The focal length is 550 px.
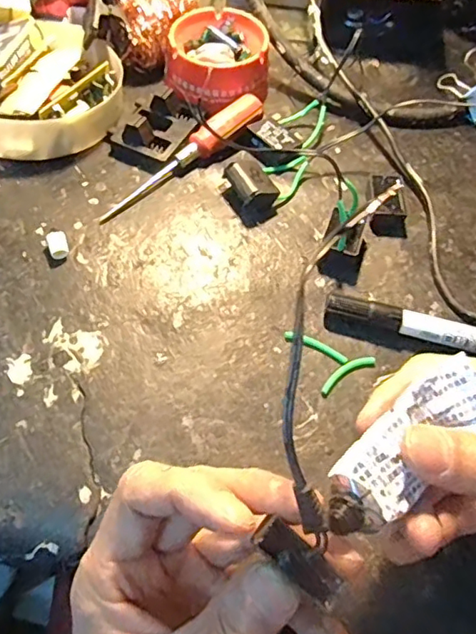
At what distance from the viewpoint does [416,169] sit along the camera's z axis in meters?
0.415

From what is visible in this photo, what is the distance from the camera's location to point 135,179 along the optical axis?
388mm

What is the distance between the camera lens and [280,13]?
0.498m

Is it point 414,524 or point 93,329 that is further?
point 93,329

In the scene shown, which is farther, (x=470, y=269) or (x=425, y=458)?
(x=470, y=269)

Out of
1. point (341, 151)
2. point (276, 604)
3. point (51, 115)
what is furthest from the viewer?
point (341, 151)

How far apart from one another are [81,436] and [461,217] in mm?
295

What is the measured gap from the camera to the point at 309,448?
1.021ft

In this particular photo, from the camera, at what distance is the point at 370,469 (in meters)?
0.209

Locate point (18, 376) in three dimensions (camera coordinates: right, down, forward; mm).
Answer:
(-125, 33, 310)

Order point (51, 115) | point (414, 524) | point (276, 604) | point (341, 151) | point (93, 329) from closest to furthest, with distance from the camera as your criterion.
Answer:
point (276, 604) < point (414, 524) < point (93, 329) < point (51, 115) < point (341, 151)

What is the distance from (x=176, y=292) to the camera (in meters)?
0.344

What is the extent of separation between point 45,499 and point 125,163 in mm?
235

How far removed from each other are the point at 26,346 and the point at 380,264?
232mm

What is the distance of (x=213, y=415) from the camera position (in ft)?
1.027

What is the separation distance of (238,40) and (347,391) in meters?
0.293

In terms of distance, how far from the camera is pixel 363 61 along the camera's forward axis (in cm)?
48.0

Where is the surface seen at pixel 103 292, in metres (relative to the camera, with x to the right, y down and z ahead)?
(-0.085, -0.016, 0.339)

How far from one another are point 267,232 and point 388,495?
20.7cm

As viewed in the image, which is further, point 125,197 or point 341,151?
point 341,151

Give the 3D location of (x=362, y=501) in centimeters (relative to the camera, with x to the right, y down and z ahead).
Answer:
(4.3, 6.3, 20.3)

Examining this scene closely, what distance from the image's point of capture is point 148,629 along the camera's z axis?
8.60 inches

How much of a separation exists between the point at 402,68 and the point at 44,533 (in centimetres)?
45.3
